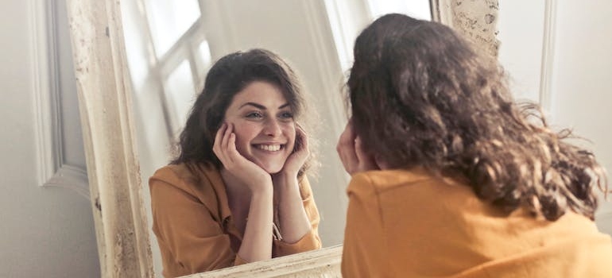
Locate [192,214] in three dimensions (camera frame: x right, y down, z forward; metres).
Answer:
(-0.21, 0.14, 1.25)

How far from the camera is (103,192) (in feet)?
4.01

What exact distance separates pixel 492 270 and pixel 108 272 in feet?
2.31

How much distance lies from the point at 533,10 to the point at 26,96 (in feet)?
4.48

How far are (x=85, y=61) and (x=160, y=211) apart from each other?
313 mm

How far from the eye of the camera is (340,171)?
1.38 meters

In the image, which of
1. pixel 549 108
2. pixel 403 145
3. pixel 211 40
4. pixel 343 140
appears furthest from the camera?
pixel 549 108

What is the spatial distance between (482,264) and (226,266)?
0.57 meters

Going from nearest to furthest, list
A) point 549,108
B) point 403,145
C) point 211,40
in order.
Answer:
point 403,145 → point 211,40 → point 549,108

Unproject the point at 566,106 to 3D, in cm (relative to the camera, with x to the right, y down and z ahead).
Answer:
(77, -10, 198)

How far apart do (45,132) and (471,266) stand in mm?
898

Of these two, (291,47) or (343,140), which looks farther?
(291,47)

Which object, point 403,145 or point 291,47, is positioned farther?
point 291,47

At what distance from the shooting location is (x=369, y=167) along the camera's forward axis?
105 centimetres

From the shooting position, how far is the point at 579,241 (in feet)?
2.87

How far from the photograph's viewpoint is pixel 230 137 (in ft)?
4.23

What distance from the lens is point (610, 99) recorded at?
1986mm

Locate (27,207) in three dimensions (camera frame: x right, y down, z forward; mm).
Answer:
(-556, 137, 1342)

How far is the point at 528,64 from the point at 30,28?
4.34 feet

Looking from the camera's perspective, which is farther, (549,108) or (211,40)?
(549,108)

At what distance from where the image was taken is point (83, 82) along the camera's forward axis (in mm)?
1239

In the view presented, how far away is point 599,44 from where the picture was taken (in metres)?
1.98

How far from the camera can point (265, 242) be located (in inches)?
50.4
